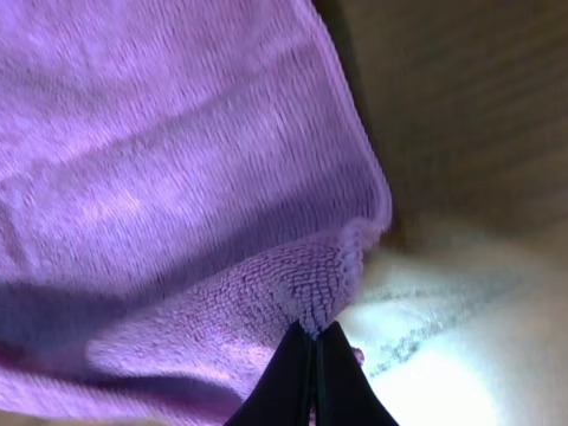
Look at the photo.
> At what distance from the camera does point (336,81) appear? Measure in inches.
Roughly 4.5 inches.
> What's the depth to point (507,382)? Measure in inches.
Roughly 4.6 inches.
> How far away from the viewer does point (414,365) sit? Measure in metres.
Roughly 0.128 metres.
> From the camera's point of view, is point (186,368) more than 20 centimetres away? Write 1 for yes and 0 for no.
0
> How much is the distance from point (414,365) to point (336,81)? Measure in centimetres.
Roughly 9.7 centimetres.
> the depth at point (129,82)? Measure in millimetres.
Roughly 137 millimetres.
